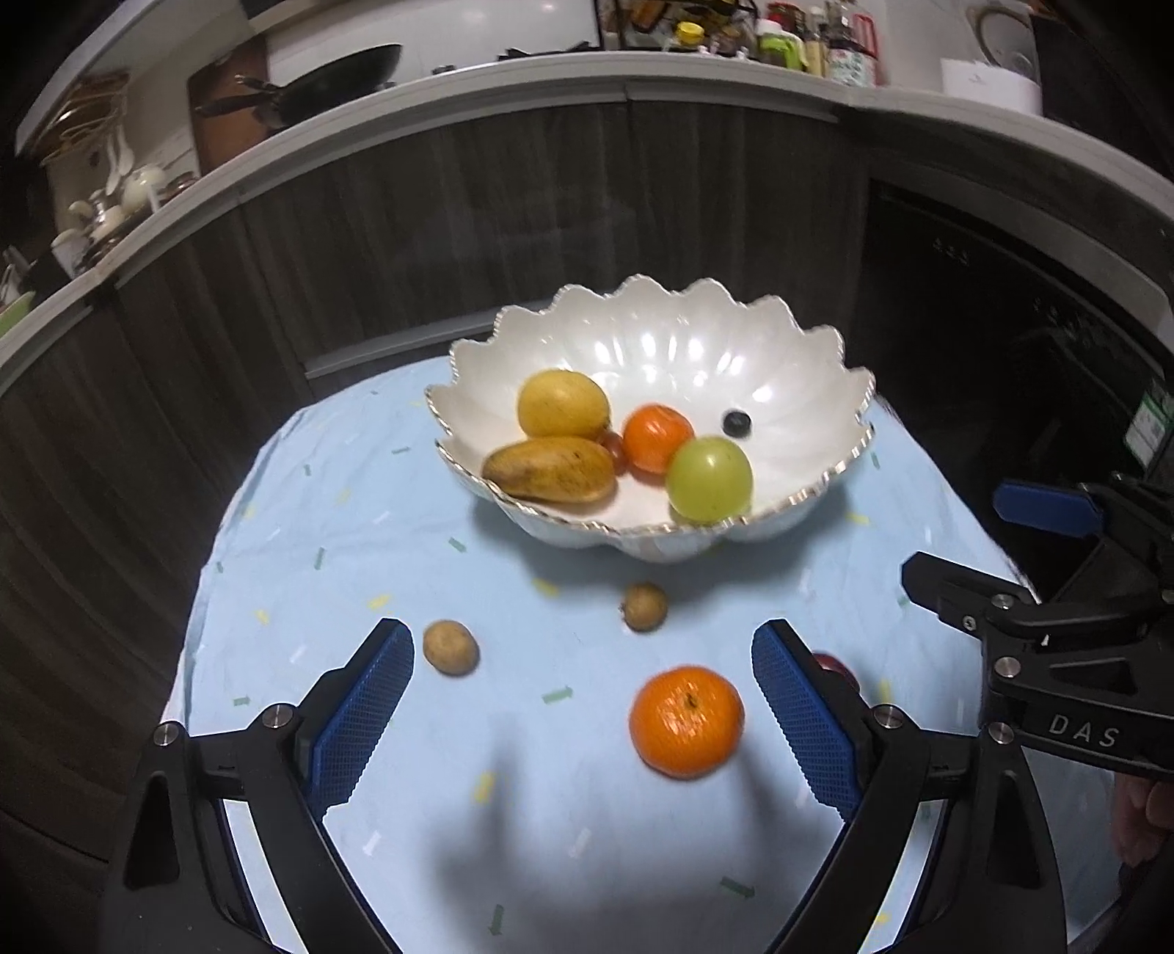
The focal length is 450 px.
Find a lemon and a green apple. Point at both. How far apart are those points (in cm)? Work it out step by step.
Lemon: pixel (563, 404), depth ≈ 26.9 cm
Green apple: pixel (710, 479), depth ≈ 22.5 cm
Offset across the image ≈ 9.0 cm
Depth offset = 26.9 − 22.5 = 4.4 cm
Distance = √(offset across the image² + depth offset²) = √(9.0² + 4.4²) = 10.0 cm
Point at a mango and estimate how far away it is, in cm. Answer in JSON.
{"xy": [551, 470], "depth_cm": 24.1}
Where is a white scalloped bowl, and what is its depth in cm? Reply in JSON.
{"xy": [793, 382], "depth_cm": 30.1}
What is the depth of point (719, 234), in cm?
59.9
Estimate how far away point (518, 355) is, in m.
0.344
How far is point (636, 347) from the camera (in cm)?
36.9
